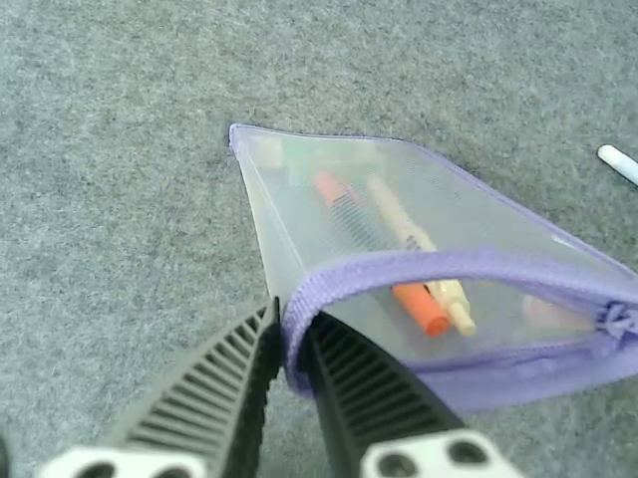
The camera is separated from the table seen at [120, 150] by 288 mm.
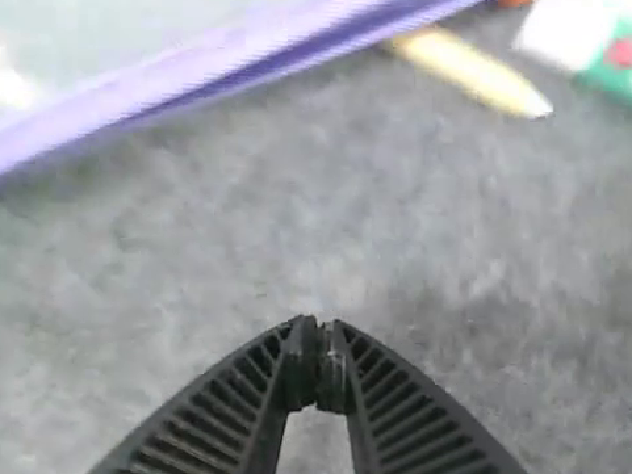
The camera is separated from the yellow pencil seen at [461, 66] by 175 mm.
